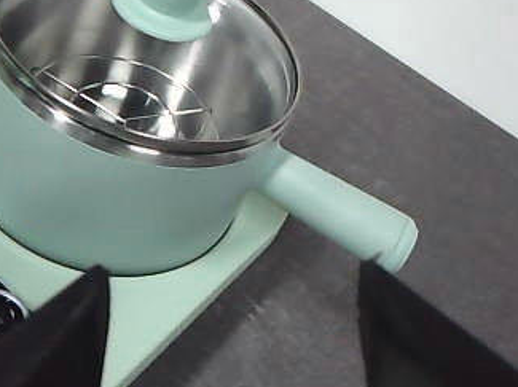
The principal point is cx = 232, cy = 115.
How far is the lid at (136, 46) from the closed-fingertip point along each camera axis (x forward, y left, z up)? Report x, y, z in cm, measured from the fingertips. (27.1, 5.4, 6.7)
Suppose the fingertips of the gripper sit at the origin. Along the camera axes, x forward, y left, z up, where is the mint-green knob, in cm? (20.4, 3.3, 8.1)
